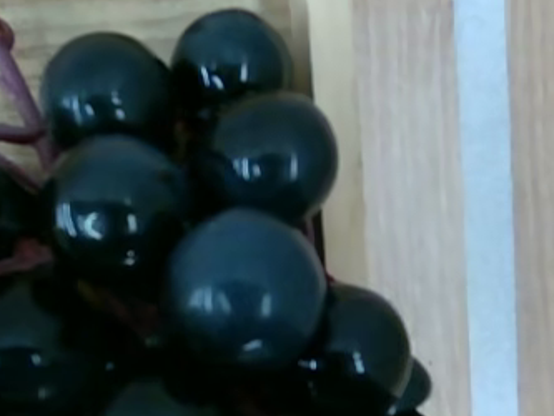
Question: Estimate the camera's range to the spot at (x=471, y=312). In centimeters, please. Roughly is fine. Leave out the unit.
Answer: 14

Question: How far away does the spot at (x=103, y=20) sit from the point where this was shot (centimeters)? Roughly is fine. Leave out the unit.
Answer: 12

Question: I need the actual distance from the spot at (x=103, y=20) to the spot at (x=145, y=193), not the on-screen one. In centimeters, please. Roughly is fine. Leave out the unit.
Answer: 5

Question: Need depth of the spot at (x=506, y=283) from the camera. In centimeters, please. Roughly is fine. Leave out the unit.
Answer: 14

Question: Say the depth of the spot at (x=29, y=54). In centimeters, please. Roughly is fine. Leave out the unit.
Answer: 12

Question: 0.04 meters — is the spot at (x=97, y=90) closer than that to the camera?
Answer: No.

